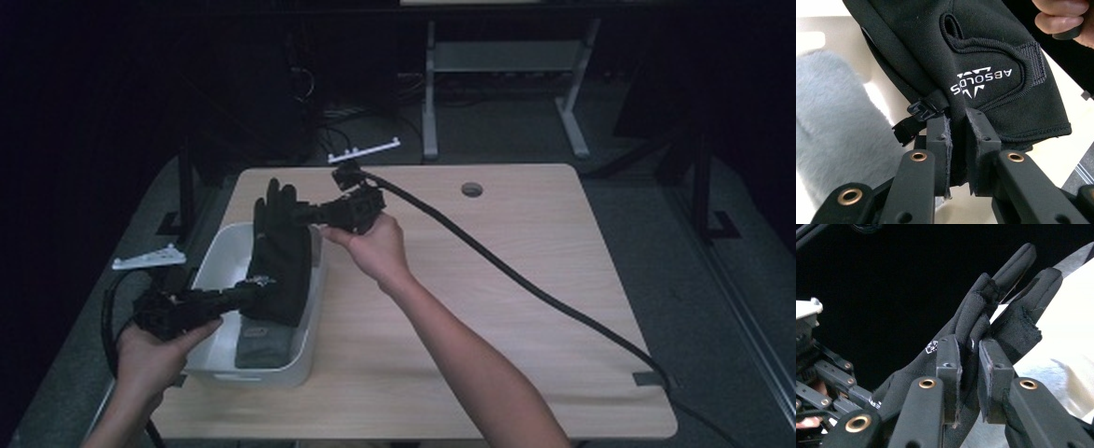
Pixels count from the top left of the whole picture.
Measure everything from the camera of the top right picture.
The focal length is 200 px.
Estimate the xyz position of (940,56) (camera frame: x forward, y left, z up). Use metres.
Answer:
(0.098, 0.002, 0.027)

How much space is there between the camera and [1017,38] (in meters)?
0.128

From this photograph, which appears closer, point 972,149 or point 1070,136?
point 972,149

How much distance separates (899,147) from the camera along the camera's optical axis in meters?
0.200

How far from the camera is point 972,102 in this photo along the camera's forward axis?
110 mm

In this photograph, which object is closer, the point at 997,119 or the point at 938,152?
the point at 938,152

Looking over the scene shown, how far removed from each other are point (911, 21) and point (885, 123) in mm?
136

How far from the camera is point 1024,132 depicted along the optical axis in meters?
0.121

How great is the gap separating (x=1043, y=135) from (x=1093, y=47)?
0.133m

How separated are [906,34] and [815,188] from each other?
0.152 meters

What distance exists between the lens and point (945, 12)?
0.348 feet

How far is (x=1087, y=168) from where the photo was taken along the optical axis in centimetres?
131.6

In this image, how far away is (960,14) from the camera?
0.117 m

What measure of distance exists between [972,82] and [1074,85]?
0.590 metres

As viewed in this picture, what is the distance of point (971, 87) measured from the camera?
0.360 feet

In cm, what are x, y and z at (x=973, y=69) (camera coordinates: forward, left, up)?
(11.2, -1.6, 2.3)

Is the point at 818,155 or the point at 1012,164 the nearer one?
the point at 1012,164
